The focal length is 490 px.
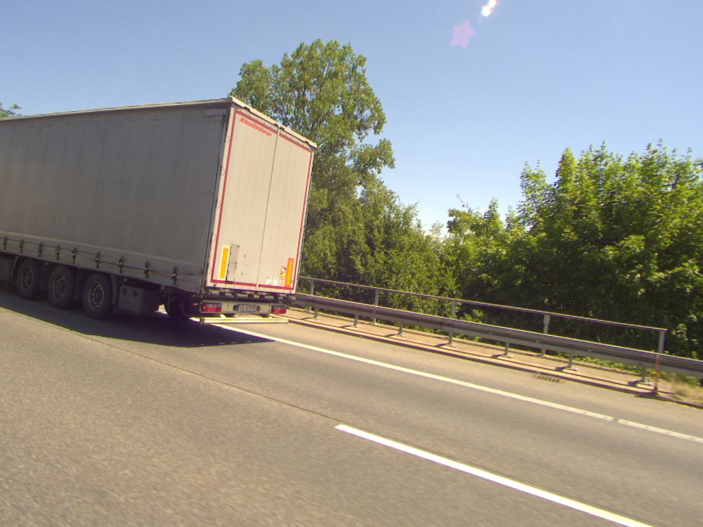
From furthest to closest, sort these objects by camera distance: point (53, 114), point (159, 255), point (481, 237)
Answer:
1. point (481, 237)
2. point (53, 114)
3. point (159, 255)

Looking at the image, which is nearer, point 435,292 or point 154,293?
point 154,293

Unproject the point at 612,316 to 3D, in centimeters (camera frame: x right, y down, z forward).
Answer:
(717, 141, 1389)

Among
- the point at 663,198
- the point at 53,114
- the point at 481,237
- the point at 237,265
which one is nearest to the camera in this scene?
the point at 237,265

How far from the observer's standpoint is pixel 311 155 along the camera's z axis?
27.4 ft

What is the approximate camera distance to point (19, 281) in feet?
34.5

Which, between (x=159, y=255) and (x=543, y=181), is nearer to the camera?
(x=159, y=255)

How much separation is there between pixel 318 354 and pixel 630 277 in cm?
848

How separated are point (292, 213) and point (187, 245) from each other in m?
1.82

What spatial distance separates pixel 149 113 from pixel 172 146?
37.5 inches

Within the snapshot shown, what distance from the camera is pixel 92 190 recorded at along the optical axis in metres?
9.39

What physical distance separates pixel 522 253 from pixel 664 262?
3599 millimetres

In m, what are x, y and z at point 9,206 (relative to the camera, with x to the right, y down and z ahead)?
(-8.00, -1.29, 10.91)

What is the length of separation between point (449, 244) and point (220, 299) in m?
11.0

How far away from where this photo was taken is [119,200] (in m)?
8.95

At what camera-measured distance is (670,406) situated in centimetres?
881

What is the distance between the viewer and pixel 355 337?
12.2m

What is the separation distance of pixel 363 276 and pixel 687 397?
907 centimetres

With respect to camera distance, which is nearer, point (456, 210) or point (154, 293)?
point (154, 293)

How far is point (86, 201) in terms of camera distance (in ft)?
31.1

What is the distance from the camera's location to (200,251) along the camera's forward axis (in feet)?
25.7

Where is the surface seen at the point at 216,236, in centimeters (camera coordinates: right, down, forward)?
(-216, -42, 764)

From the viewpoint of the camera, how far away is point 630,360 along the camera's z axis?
32.8ft
